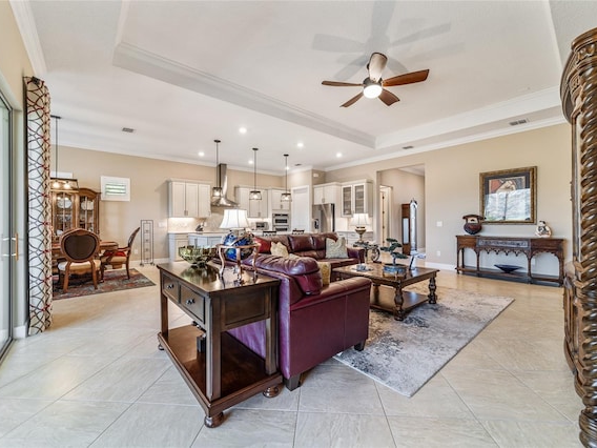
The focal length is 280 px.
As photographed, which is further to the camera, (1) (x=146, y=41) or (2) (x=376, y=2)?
(1) (x=146, y=41)

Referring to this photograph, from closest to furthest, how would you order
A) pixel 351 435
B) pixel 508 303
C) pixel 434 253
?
pixel 351 435, pixel 508 303, pixel 434 253

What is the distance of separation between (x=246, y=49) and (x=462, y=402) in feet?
12.6

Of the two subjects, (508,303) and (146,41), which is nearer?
(146,41)

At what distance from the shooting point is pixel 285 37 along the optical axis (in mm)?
3000

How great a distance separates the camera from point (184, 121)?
4.95m

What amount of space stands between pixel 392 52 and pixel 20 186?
4134 mm

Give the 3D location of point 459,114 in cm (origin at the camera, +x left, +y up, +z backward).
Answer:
(-307, 208, -514)

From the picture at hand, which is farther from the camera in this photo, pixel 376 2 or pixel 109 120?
pixel 109 120

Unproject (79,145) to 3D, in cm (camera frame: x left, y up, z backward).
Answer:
(497, 178, -643)

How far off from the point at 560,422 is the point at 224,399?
6.24 ft

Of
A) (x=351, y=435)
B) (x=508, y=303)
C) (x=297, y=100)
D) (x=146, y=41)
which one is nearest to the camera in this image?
(x=351, y=435)

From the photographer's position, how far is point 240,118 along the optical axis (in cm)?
472

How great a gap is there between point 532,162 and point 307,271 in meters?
5.54

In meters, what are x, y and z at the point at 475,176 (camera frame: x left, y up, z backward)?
(-3.76, 1.01, -5.74)

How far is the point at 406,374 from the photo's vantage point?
2.00 meters

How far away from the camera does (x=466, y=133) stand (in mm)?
5456

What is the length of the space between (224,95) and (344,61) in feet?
5.76

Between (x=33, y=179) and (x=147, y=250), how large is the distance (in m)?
4.83

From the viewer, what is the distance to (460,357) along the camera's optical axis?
7.46 ft

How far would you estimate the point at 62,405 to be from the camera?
172 cm

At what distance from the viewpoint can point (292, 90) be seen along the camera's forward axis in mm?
4223

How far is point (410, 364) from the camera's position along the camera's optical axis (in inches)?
84.8
